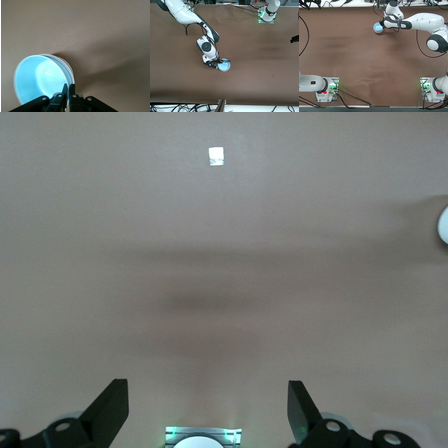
Q1. How far away does the spot at (x=355, y=205) sit from the point where this was shot?
(A) 82 centimeters
(B) 53 centimeters
(C) 192 centimeters
(D) 125 centimeters
A1. B

Q2. Based on this photo, what's the distance between the table at pixel (x=207, y=409) and the spot at (x=34, y=158)?
(A) 66 centimeters
(B) 40 centimeters
(C) 25 centimeters
(D) 108 centimeters
A2. A

Q3. Please report the distance between the lens and the table at pixel (x=207, y=409).
(A) 69 centimeters
(B) 119 centimeters
A3. A

